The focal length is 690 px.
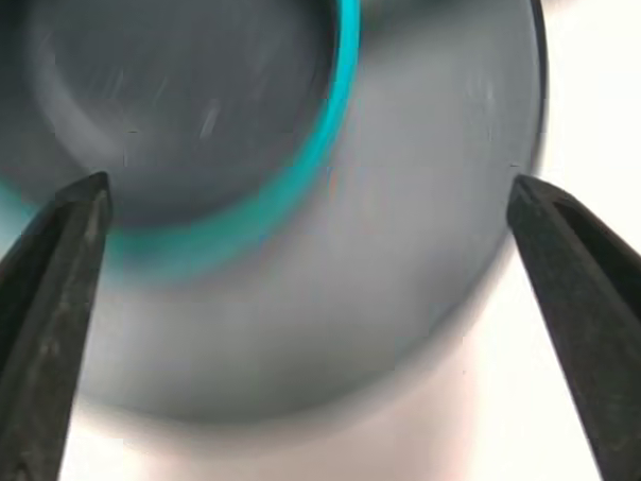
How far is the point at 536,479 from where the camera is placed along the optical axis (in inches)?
10.48

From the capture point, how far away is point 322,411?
0.26 m

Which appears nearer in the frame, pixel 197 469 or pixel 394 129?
pixel 394 129

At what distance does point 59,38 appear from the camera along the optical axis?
0.746ft

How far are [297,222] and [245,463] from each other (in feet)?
0.36

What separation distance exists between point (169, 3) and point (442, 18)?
3.49 inches

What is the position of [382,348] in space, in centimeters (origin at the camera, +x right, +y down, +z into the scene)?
(2.1, 3.8, 25.2)

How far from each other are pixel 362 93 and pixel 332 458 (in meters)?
0.14

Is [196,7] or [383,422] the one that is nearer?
[196,7]

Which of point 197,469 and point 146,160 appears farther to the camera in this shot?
point 197,469

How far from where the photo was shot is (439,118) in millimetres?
220

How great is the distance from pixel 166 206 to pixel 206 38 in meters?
0.06

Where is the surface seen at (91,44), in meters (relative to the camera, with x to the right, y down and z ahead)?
(-0.080, -0.068, 0.228)

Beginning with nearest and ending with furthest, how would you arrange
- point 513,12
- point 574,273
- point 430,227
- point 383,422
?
point 574,273 → point 513,12 → point 430,227 → point 383,422

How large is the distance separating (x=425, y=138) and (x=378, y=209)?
0.093 ft

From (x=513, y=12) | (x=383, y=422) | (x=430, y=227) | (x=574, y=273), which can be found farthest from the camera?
(x=383, y=422)

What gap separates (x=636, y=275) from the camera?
0.10 metres

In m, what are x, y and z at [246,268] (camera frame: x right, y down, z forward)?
(-0.028, 0.010, 0.249)

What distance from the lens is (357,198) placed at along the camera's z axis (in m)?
0.23

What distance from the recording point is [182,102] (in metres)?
0.23

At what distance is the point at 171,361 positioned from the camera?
0.895ft

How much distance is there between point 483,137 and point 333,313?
80 mm

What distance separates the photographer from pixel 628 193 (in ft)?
0.75
